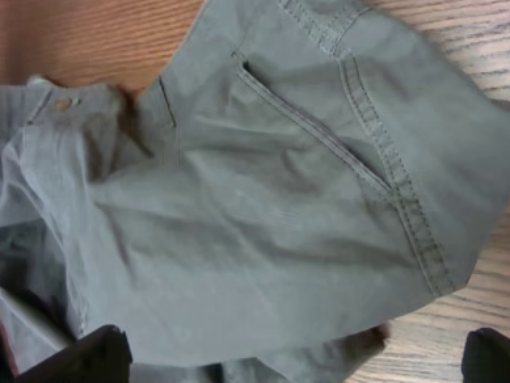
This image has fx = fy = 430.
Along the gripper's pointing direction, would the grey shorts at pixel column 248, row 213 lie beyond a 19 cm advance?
No.
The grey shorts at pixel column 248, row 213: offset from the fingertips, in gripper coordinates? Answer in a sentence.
The hand-frame displacement from the fingertips to the grey shorts at pixel column 248, row 213 is 1.1 in to the left, 1.5 in down and 5.6 in forward.
